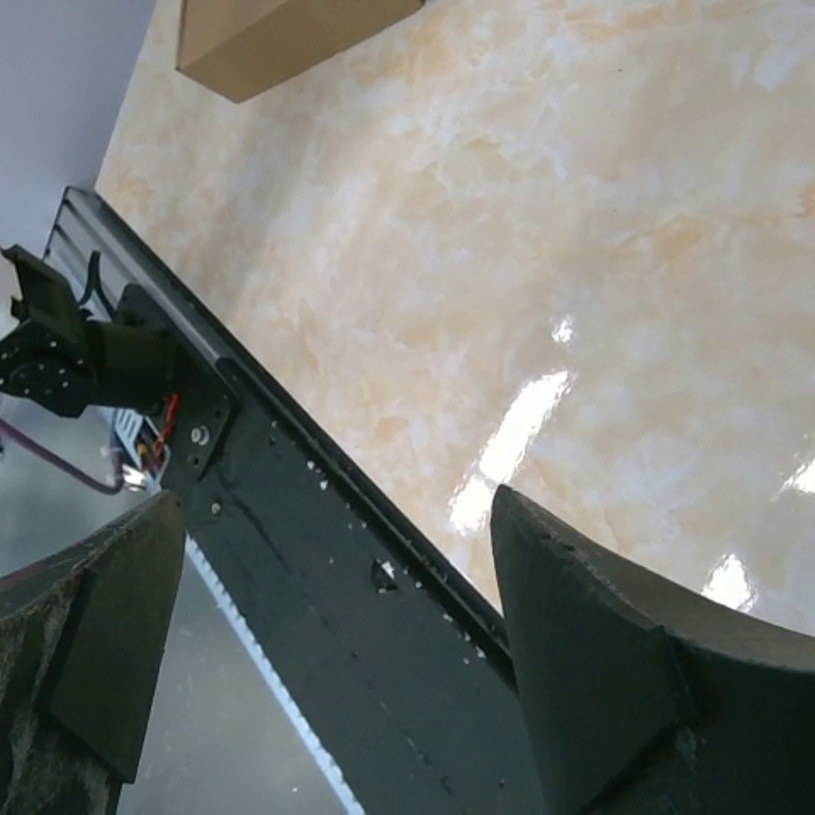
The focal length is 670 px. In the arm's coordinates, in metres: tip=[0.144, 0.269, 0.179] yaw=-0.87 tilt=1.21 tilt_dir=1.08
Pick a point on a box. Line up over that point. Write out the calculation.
Box: pixel (240, 46)
Spot straight below the gripper: (631, 517)
Offset right in the image: about -0.203 m
Offset up in the image: about 0.297 m
Image right, in the arm's axes = (cos(yaw), sin(yaw)) = (cos(-0.87), sin(-0.87)) = (0.645, -0.764)
Image up, in the arm's axes = (-sin(yaw), cos(yaw)) = (0.764, 0.645)
Move = offset right * image right + offset up * image up = -0.203 * (0.645, -0.764) + 0.297 * (0.764, 0.645) = (0.096, 0.347) m
Goal = tip + move = (0.144, 0.269) + (0.096, 0.347) = (0.240, 0.616) m
Length of the move = sqrt(0.096^2 + 0.347^2) = 0.360 m
Lined up to begin with (within 0.02 m)? 0.360 >= 0.02, so no
